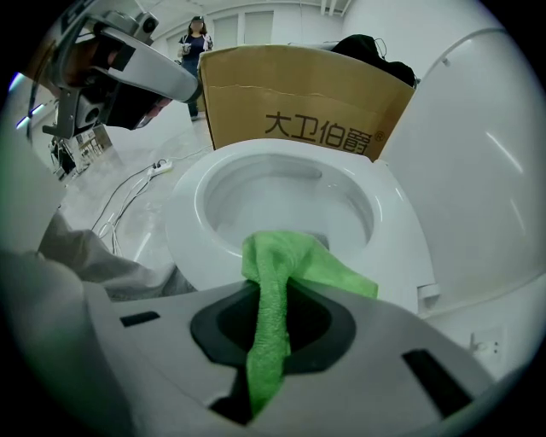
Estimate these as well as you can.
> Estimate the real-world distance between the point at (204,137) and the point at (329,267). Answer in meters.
1.666 meters.
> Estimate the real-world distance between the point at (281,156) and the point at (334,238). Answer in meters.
0.262 meters.
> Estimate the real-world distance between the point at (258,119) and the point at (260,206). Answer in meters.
0.287 meters.
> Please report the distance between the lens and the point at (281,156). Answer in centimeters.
28.5 centimeters.
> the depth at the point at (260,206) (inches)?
13.6 inches.
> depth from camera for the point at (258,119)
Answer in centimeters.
35.5 centimeters.
